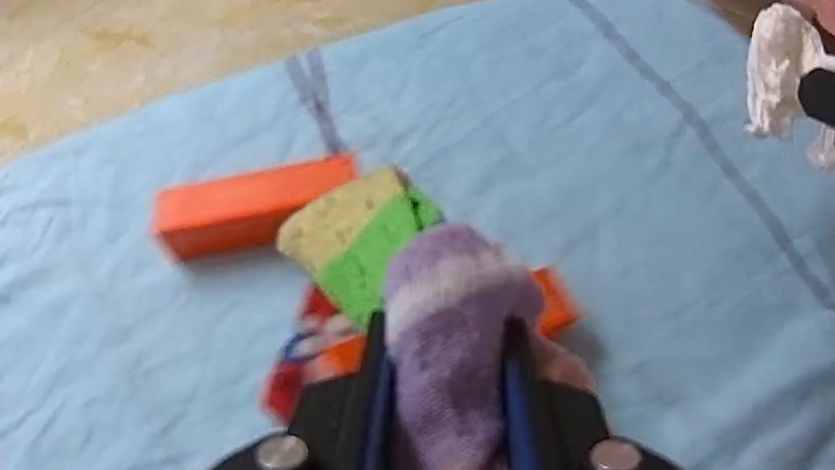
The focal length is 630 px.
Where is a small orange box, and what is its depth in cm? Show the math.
Pixel: (240, 212)
Edge pixels: (250, 173), (264, 246)
Apparent size = √((264 − 250)² + (246 − 173)²) = 74 px
Physical size ≈ 3.2 cm
Depth = focal length × physical size ÷ apparent size = 630 × 3.2 ÷ 74 = 27.2 cm
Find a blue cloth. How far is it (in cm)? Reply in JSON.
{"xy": [753, 336], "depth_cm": 23.0}
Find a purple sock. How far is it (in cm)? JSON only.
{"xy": [455, 289], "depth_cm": 10.1}
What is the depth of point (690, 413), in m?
0.21
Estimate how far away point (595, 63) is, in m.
0.33
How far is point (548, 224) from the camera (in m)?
0.27
